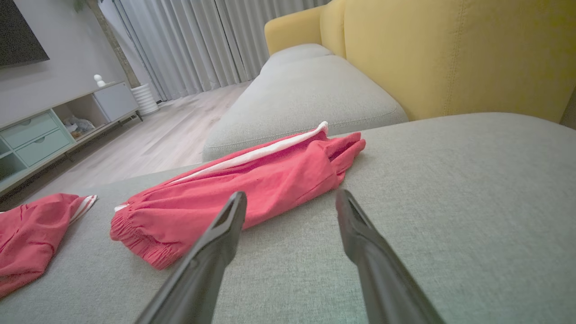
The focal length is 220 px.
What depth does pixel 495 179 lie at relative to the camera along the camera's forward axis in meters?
0.218

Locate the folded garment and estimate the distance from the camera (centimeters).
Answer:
(251, 189), 23.6 centimeters

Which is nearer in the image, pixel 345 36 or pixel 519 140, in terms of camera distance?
pixel 519 140

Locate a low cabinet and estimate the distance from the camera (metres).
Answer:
(54, 126), 1.730 metres

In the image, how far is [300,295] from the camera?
16.4cm

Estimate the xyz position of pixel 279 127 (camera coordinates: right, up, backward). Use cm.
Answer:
(-2.3, 13.6, -56.7)

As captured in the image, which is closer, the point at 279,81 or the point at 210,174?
the point at 210,174

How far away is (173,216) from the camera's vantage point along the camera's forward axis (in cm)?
19.8

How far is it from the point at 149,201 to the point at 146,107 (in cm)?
331.2

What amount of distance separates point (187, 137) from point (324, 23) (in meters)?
1.535

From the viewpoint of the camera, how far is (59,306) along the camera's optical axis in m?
0.201

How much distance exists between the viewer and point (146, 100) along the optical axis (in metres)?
2.860

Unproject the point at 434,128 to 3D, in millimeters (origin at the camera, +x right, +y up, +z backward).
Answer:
(227, 81, -342)

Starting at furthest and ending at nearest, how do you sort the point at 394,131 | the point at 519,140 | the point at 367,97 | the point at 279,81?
the point at 279,81
the point at 367,97
the point at 394,131
the point at 519,140

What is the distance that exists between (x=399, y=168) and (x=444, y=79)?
353 millimetres

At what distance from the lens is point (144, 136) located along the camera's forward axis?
2127 millimetres

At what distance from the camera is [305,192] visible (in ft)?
0.738

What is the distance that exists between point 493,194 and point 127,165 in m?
1.943

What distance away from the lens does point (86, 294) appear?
0.205m
